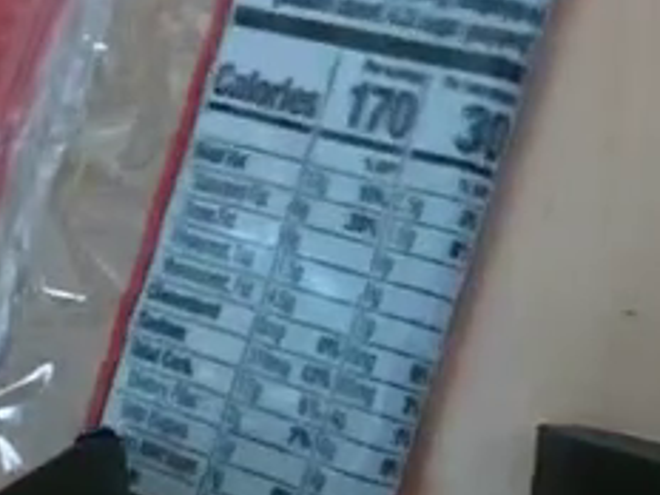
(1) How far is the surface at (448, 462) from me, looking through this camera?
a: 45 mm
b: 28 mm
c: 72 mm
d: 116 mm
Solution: d
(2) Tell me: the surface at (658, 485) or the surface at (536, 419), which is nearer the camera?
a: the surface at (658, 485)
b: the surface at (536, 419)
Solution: a
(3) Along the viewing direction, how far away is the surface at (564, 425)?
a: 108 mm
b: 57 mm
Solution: a
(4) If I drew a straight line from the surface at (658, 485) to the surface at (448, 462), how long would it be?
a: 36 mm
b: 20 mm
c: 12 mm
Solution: a
